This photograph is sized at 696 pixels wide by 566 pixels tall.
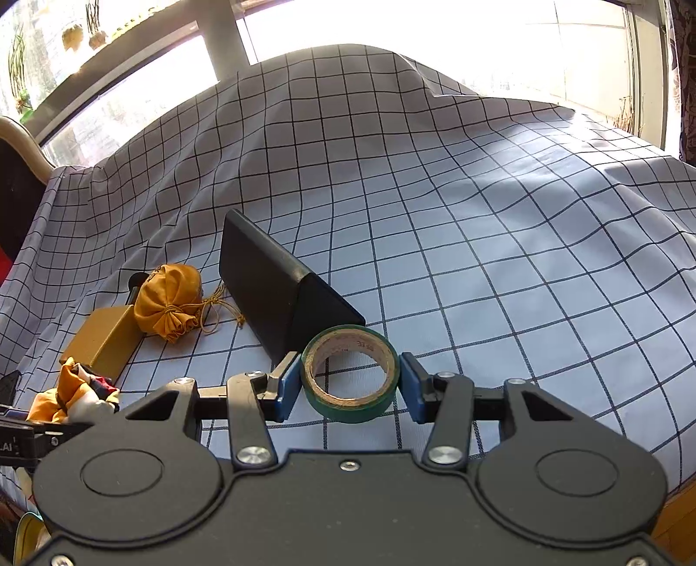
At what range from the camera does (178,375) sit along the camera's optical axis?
0.24 m

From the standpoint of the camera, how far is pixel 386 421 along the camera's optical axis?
17.0 centimetres

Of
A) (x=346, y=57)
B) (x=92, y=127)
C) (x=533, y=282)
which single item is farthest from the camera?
(x=92, y=127)

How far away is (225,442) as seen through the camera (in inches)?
7.16

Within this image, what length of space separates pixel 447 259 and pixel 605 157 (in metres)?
0.23

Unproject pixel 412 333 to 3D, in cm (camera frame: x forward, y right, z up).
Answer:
(21.3, 4.1, -3.3)

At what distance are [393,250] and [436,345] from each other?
11.4 cm

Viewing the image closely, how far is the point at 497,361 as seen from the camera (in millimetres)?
178

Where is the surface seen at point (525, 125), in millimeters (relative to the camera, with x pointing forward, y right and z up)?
(377, 252, 227)

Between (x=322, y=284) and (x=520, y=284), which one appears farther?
(x=520, y=284)

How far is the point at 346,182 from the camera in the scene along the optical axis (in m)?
0.42

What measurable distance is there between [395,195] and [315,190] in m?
0.11

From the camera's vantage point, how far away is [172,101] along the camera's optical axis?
493 mm

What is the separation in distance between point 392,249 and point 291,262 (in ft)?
0.40

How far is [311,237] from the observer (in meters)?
0.35

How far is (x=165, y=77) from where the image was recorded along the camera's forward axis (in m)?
0.47

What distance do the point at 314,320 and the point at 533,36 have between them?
1092 mm

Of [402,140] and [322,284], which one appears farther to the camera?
[402,140]

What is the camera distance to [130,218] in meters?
0.47

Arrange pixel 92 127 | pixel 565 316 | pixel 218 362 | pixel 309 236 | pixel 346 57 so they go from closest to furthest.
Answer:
pixel 565 316, pixel 218 362, pixel 309 236, pixel 346 57, pixel 92 127

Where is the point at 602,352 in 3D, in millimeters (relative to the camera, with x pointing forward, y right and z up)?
(154, 158, -43)

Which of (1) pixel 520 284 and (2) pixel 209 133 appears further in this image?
(2) pixel 209 133

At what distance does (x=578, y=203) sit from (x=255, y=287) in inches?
11.32
